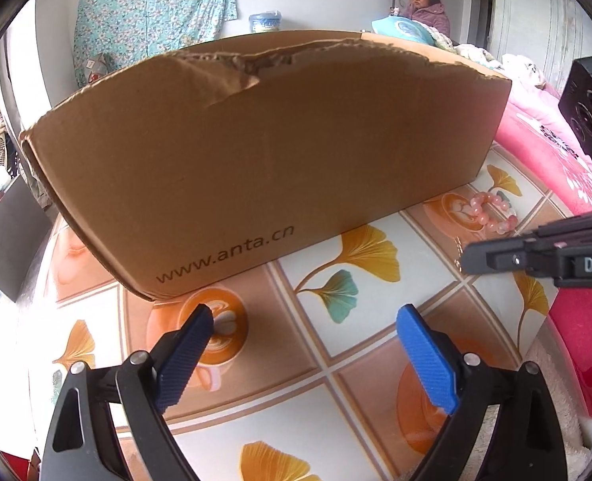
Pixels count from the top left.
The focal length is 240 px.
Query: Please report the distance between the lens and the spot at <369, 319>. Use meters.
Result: 0.114m
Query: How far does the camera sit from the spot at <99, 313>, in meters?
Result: 0.114m
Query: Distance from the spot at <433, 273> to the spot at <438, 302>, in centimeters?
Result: 1.9cm
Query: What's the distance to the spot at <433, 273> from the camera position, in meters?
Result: 0.129m
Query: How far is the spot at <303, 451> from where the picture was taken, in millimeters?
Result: 74mm
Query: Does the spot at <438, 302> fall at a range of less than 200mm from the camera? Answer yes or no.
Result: yes
